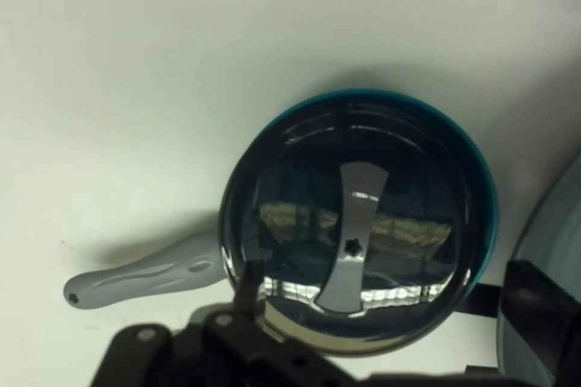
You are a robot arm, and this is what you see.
Teleop here, how wide is the lid so I can set the jaws? [centimeters] Roughly is fine. Answer: 11 centimetres
Tell me the distance from the camera to the lid. [centimeters] Roughly is fine. Answer: 18 centimetres
What's the z-distance of the teal-blue pan from the camera? [centimeters] Roughly is fine. Answer: 18 centimetres
